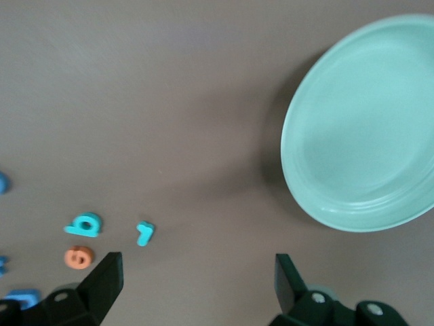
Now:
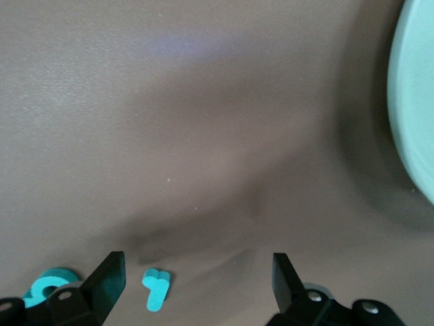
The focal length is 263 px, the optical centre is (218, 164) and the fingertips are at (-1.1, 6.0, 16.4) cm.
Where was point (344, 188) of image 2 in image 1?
[261, 191]
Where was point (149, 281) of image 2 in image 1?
[140, 227]
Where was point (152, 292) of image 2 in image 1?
[141, 234]
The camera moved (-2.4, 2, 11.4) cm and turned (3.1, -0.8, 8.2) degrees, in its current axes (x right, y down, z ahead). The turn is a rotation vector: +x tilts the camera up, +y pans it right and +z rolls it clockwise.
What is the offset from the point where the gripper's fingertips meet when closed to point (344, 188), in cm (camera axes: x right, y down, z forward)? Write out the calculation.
Same point in image 1: (261, 191)
Lens distortion: small
With the camera's turn undone = (261, 191) rotated by (-3.1, 0.8, -8.2) degrees = (270, 199)
Parallax in x = 270 − 344 = -74 px
Pixels from centre = 270 − 218 = 52 px
Depth = (focal length × move right − pixels from centre × move ahead) / parallax = (263 × (-2.4) − 52 × 11.4) / (-74) = (-631.2 − 592.8) / (-74) = -1224 / (-74) = 16.5 cm
Right of the camera = (x − centre x) × depth / focal length = (344 − 218) × 16.5 / 263 = 7.9 cm
Down from the camera = (y − centre y) × depth / focal length = (188 − 164) × 16.5 / 263 = 1.5 cm
From the fingertips = (right, down, depth) − fingertips = (7.9, 1.5, 16.5) − (-1.1, 6.0, 16.4) = (9.0, -4.5, 0.1) cm
Between the fingers? no
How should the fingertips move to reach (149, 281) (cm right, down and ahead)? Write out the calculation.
Same point in image 1: (140, 227)
Lens distortion: small
With the camera's turn undone = (140, 227) rotated by (-3.1, 0.8, -8.2) degrees = (154, 252)
Parallax in y = 252 − 281 = -29 px
Pixels from centre = 252 − 164 = 88 px
Depth = (focal length × move down − pixels from centre × move ahead) / parallax = (263 × 2 − 88 × 11.4) / (-29) = (526 − 1003.2) / (-29) = -477.2 / (-29) = 16.5 cm
Right of the camera = (x − centre x) × depth / focal length = (149 − 218) × 16.5 / 263 = -4.3 cm
Down from the camera = (y − centre y) × depth / focal length = (281 − 164) × 16.5 / 263 = 7.3 cm
From the fingertips = (right, down, depth) − fingertips = (-4.3, 7.3, 16.5) − (-1.1, 6.0, 16.4) = (-3.2, 1.3, 0.1) cm
Between the fingers? maybe
